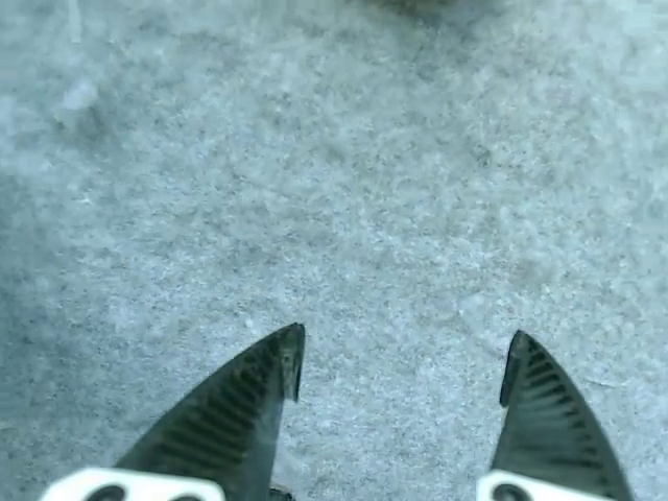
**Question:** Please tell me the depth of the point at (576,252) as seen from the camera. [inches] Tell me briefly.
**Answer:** In this image, the depth of the point at (576,252) is roughly 8.0in.

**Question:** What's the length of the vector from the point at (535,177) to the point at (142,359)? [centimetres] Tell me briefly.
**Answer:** Between the point at (535,177) and the point at (142,359), the distance is 17.9cm.

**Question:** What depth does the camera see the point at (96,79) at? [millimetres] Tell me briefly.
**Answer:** From the viewpoint of this photo, the point at (96,79) is 174mm away.

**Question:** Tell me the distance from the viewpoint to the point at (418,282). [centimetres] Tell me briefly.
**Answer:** Looking through the camera, the point at (418,282) is about 19.9cm away.

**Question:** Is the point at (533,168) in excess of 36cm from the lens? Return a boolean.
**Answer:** false

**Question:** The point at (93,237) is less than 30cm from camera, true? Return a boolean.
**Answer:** true

